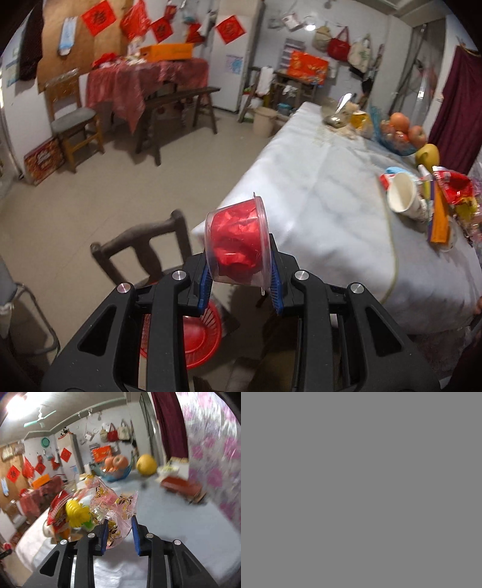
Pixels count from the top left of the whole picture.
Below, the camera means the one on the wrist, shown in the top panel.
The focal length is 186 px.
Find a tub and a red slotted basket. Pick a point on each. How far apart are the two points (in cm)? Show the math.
Tub: at (237, 240), depth: about 8.8 cm
Red slotted basket: at (196, 337), depth: about 38.3 cm
Difference in the image plane: about 38.6 cm
Depth difference = 38.3 - 8.8 = 29.5 cm
Straight-line distance = sqrt(difference in the image plane^2 + depth difference^2) = sqrt(38.6^2 + 29.5^2) = 48.6 cm
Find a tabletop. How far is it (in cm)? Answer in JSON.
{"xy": [316, 187], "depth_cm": 23.7}
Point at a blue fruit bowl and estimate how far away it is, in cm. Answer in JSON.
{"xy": [397, 145], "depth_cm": 47.6}
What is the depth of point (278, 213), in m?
0.189
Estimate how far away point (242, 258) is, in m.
0.086
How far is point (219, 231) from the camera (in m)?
0.093
